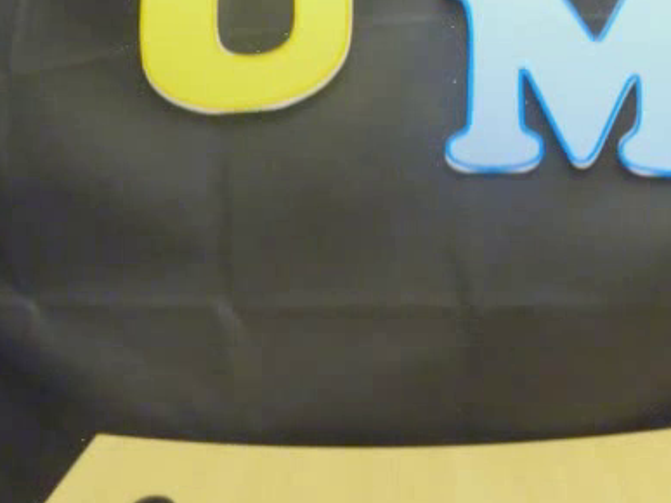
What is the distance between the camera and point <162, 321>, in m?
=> 0.661
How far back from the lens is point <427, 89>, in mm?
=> 555
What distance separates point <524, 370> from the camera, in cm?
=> 62.3
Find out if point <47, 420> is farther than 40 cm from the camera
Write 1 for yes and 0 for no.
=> 1
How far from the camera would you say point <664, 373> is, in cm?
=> 60.3
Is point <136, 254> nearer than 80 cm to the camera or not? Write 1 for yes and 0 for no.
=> 1
